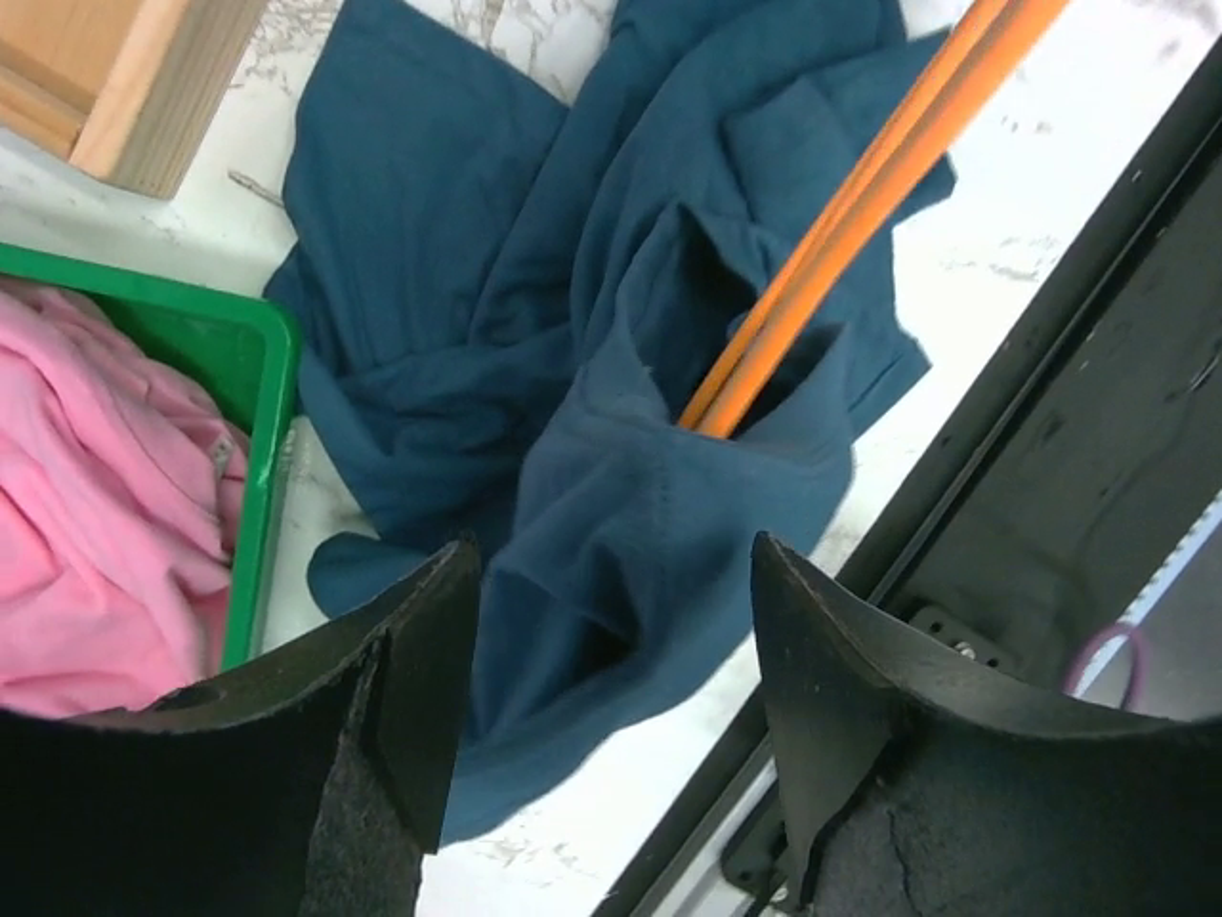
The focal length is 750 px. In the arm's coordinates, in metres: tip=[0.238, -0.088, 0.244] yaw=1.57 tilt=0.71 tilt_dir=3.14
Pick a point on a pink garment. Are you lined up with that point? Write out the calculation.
Pink garment: at (121, 459)
Going straight down, the gripper lands at: (614, 520)
Offset right in the image: about -0.208 m
Offset up in the image: about -0.006 m (measured parallel to the ground, though from here the point appears above the landing spot)
Image right, in the arm's axes = (cos(yaw), sin(yaw)) = (cos(1.57), sin(1.57)) = (0.001, 1.000)
Image up, in the arm's axes = (-sin(yaw), cos(yaw)) = (-1.000, 0.001)
Move = offset right * image right + offset up * image up = -0.208 * (0.001, 1.000) + (-0.006) * (-1.000, 0.001) = (0.006, -0.208) m
Target = tip + move = (0.238, -0.088) + (0.006, -0.208) = (0.244, -0.296) m
Distance to move = sqrt(0.006^2 + (-0.208)^2) = 0.208 m
Lined up (within 0.02 m)? 0.208 >= 0.02, so no
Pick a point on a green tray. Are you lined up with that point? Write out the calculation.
Green tray: at (231, 342)
Going straight down, the gripper lands at: (614, 520)
Offset right in the image: about -0.190 m
Offset up in the image: about 0.041 m
Image right, in the arm's axes = (cos(yaw), sin(yaw)) = (cos(1.57), sin(1.57)) = (0.001, 1.000)
Image up, in the arm's axes = (-sin(yaw), cos(yaw)) = (-1.000, 0.001)
Move = offset right * image right + offset up * image up = -0.190 * (0.001, 1.000) + 0.041 * (-1.000, 0.001) = (-0.041, -0.190) m
Target = tip + move = (0.238, -0.088) + (-0.041, -0.190) = (0.197, -0.278) m
Distance to move = sqrt((-0.041)^2 + (-0.190)^2) = 0.194 m
Lined up (within 0.02 m)? 0.194 >= 0.02, so no
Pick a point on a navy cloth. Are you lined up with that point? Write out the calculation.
Navy cloth: at (520, 276)
Going straight down, the gripper lands at: (614, 520)
Offset right in the image: about -0.045 m
Offset up in the image: about 0.069 m
Image right, in the arm's axes = (cos(yaw), sin(yaw)) = (cos(1.57), sin(1.57)) = (0.001, 1.000)
Image up, in the arm's axes = (-sin(yaw), cos(yaw)) = (-1.000, 0.001)
Move = offset right * image right + offset up * image up = -0.045 * (0.001, 1.000) + 0.069 * (-1.000, 0.001) = (-0.069, -0.045) m
Target = tip + move = (0.238, -0.088) + (-0.069, -0.045) = (0.169, -0.133) m
Distance to move = sqrt((-0.069)^2 + (-0.045)^2) = 0.082 m
Lined up (within 0.02 m)? 0.082 >= 0.02, so no
